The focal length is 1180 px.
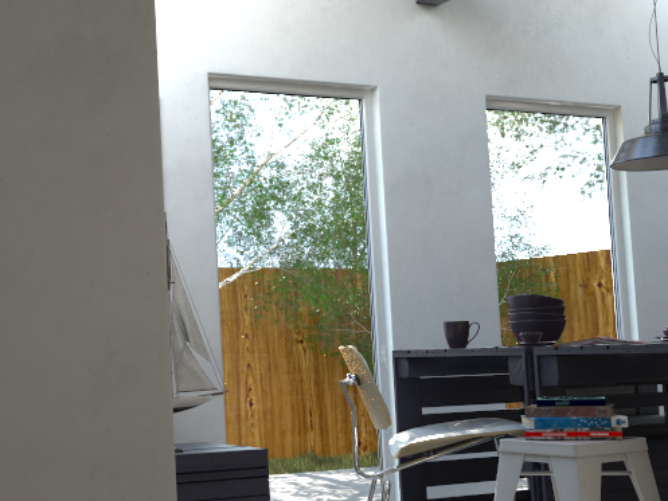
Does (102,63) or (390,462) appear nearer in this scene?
(102,63)

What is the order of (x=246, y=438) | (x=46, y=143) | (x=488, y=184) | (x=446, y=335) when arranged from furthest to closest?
1. (x=488, y=184)
2. (x=246, y=438)
3. (x=446, y=335)
4. (x=46, y=143)

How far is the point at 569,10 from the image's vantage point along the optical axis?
6925mm

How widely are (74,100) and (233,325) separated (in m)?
2.52

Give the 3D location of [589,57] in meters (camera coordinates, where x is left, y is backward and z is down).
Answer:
(-1.40, -6.98, -1.08)

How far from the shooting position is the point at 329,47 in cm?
597

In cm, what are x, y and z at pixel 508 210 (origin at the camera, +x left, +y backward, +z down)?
(-91, -663, -22)

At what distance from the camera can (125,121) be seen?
10.8ft

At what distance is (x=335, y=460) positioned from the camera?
19.2 ft

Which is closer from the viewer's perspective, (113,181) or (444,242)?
(113,181)

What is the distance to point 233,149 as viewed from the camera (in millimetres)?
5705

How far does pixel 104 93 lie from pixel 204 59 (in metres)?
2.33

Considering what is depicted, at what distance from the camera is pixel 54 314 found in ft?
10.2

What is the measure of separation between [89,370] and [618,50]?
4.77 meters

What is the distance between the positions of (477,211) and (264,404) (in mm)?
1613

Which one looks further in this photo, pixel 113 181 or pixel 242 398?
pixel 242 398

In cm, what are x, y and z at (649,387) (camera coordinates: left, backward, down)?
(-143, -588, 64)

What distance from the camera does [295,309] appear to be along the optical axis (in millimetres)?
5813

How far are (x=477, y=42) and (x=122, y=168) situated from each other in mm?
3611

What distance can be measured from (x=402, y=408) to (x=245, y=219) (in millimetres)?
1251

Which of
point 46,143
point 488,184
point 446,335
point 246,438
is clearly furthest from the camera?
point 488,184

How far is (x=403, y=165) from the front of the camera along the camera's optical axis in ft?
20.2

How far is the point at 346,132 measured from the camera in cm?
610
